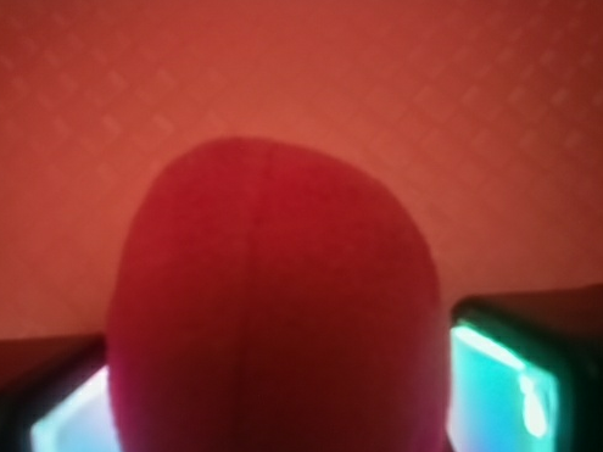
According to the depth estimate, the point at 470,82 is 91 mm from the camera.
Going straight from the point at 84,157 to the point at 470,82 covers 89 mm.
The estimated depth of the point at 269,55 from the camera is 91 mm.
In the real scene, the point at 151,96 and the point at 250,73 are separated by 23 mm, point to point.
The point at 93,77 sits 89 mm from the camera.
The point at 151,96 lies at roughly 88 mm from the camera.
